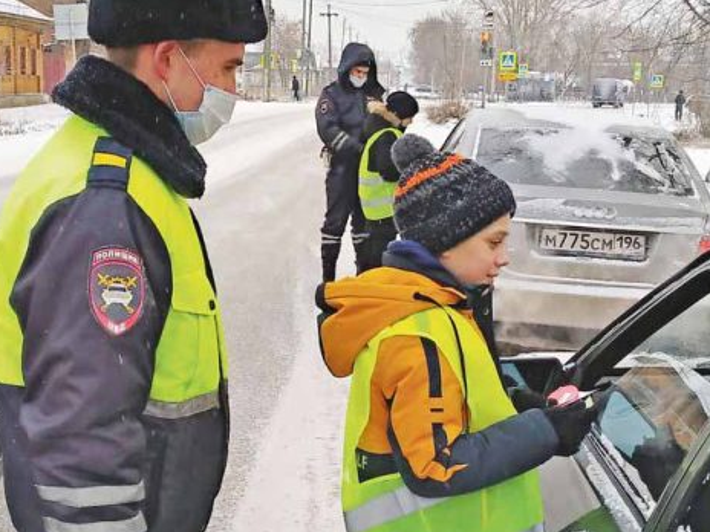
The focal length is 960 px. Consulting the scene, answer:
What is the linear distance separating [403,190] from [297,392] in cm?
344

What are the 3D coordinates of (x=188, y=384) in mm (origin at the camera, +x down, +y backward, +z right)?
(192, -1540, -269)

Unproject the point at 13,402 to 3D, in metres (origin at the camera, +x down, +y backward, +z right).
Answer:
(0.23, -1.58, -0.57)

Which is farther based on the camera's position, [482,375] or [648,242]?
[648,242]

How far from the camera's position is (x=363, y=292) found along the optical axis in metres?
2.01

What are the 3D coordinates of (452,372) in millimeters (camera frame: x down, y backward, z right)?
(209, -1893, 190)

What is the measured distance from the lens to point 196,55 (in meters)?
1.69

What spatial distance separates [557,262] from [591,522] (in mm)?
3738

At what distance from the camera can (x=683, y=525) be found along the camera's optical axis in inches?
72.4

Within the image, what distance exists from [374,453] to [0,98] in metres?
40.0

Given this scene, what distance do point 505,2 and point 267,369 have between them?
201ft

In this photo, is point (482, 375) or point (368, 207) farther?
point (368, 207)

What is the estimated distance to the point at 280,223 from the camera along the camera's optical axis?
1185cm

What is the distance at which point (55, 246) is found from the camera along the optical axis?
141 cm

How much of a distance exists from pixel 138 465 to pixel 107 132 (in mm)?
540

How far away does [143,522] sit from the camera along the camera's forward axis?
1454 millimetres

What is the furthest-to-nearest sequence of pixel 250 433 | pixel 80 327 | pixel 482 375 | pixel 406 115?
pixel 406 115 > pixel 250 433 > pixel 482 375 > pixel 80 327

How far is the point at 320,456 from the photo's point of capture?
4596 mm

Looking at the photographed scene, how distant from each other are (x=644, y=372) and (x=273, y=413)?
2.83 meters

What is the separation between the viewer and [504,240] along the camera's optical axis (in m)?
2.18

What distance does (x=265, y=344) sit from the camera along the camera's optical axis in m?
6.52

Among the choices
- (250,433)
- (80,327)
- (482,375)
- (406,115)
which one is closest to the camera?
(80,327)

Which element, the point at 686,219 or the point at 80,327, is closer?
the point at 80,327
